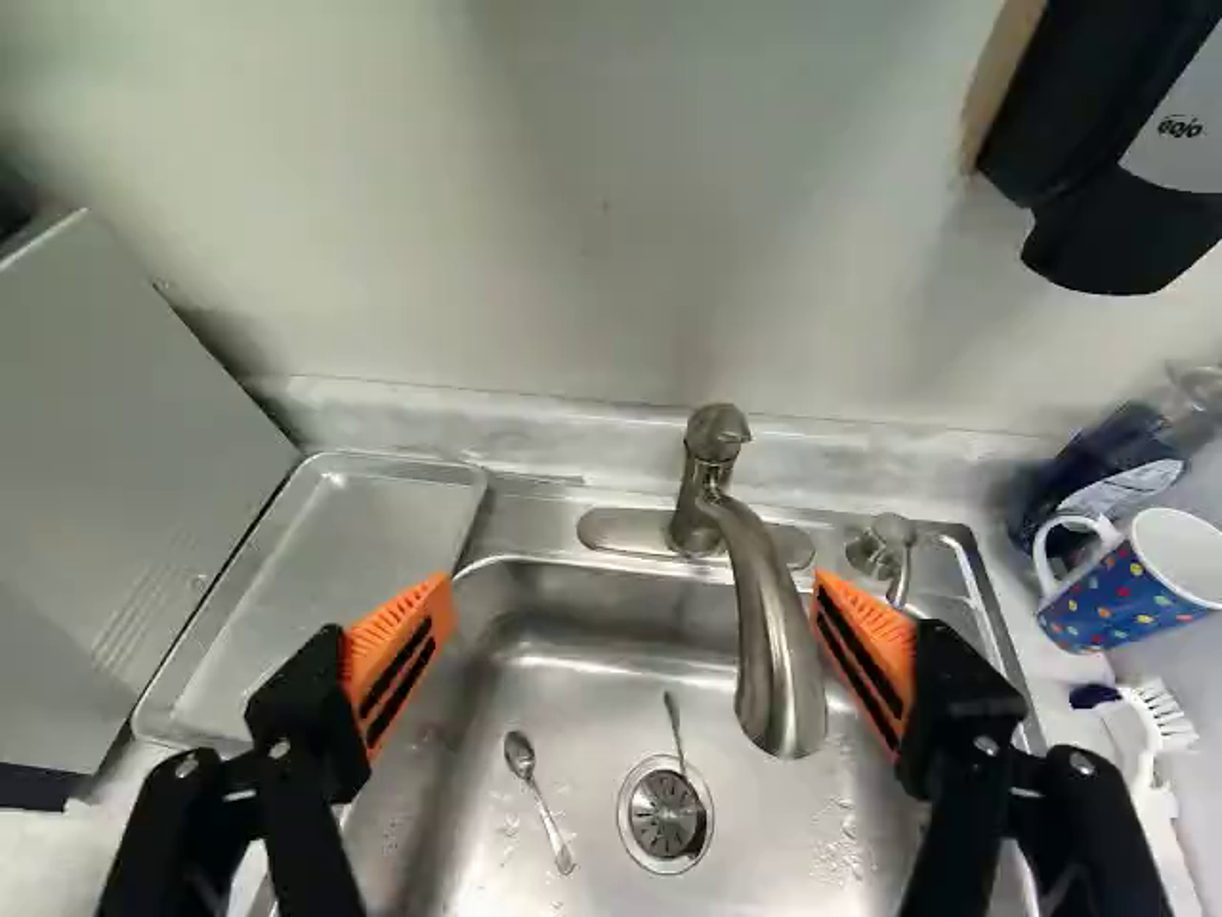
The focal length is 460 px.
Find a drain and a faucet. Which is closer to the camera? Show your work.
Drain: at (663, 803), depth ≈ 55.2 cm
Faucet: at (778, 698), depth ≈ 24.6 cm
Compare the depths: 24.6 < 55.2
Closer to the camera: faucet
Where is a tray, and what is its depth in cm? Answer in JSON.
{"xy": [358, 526], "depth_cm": 52.8}
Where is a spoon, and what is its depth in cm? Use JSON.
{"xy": [520, 753], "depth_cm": 57.0}
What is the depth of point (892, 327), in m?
0.397
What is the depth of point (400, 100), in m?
0.307
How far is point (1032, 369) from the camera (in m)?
0.410
